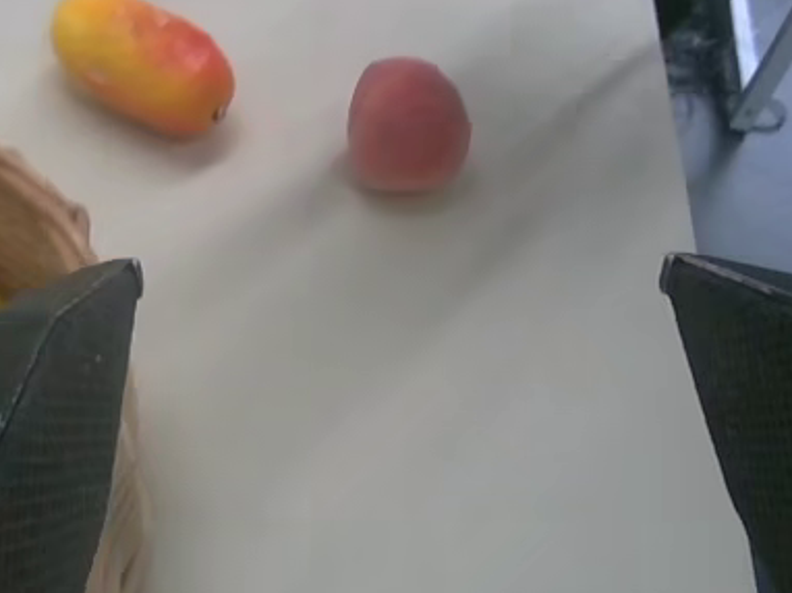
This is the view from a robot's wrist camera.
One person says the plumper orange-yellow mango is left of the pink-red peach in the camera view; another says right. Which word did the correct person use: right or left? Left.
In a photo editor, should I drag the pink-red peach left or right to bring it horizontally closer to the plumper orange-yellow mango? Left.
